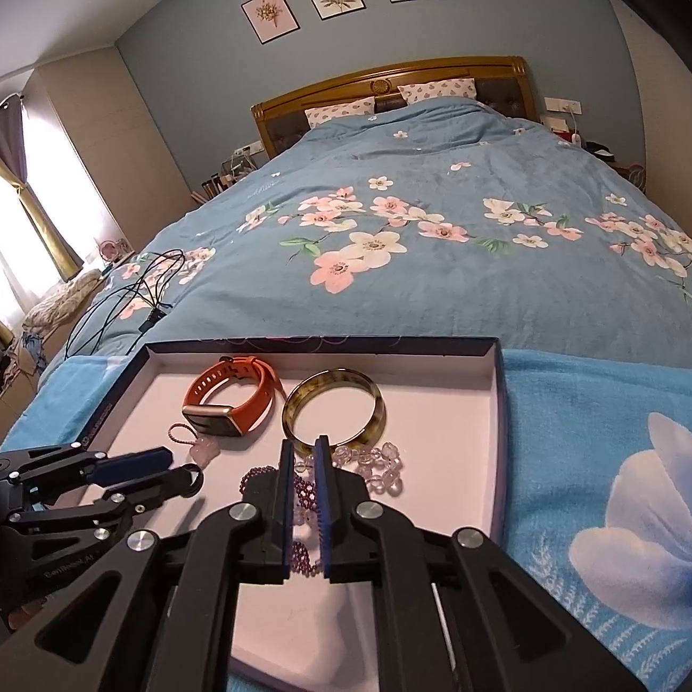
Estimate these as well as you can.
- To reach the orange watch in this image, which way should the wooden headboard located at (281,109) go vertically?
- Down.
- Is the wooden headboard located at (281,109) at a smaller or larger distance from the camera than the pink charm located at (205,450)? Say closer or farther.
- Farther.
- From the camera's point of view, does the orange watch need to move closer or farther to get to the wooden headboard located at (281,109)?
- Farther.
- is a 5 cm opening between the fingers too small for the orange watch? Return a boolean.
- True
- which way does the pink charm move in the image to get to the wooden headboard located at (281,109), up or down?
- Up.
